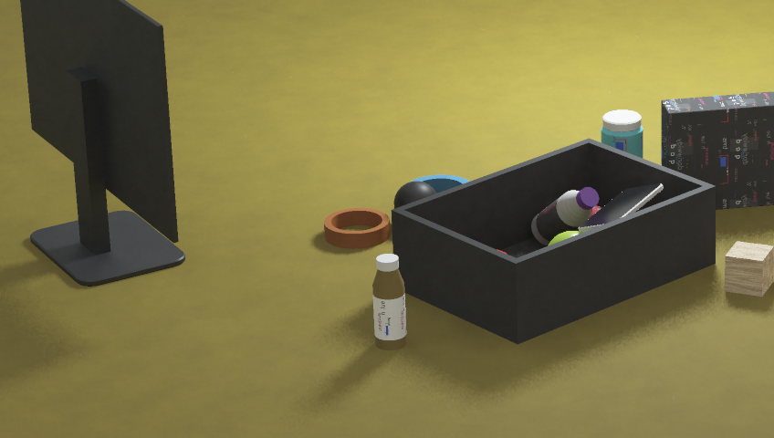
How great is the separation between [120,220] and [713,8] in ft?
4.28

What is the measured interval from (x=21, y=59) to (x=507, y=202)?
47.00 inches

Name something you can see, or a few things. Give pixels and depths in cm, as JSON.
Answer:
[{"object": "cube", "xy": [749, 268], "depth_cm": 429.1}]

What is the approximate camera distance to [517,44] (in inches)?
207.86

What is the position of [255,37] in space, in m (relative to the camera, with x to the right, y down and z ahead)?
(-0.229, -0.314, 5.361)

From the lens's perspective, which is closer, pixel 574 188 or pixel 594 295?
pixel 594 295

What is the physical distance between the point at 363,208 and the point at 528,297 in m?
0.48

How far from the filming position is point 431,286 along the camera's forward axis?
4.31 metres

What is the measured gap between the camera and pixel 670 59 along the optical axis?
518.1 cm

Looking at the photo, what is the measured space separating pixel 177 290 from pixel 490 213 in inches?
18.19

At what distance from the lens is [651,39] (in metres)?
5.27

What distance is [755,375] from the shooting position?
407.4 centimetres

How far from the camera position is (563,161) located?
450.8 cm

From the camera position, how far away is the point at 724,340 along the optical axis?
13.695ft

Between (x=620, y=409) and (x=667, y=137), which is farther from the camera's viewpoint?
(x=667, y=137)

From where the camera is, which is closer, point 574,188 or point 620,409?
point 620,409

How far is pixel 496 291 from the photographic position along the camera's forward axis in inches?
165.03

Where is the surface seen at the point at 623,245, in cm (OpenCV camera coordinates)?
(32.7, 3.6, 427.1)
